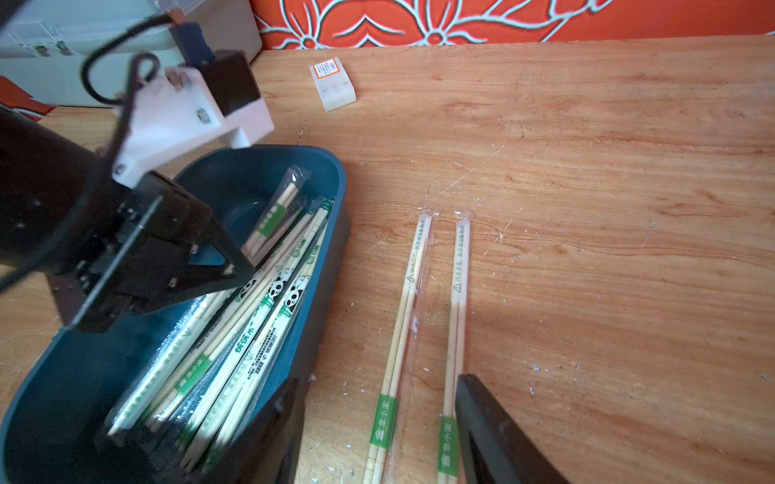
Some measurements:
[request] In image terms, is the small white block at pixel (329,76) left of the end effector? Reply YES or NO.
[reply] YES
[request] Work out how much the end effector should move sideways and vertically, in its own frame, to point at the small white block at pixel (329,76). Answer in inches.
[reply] left 3.1 in; up 4.2 in
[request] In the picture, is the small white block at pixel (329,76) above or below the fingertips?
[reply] above
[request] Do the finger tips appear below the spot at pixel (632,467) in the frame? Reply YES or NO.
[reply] NO
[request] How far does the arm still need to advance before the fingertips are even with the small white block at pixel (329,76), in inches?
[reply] 15.5 in
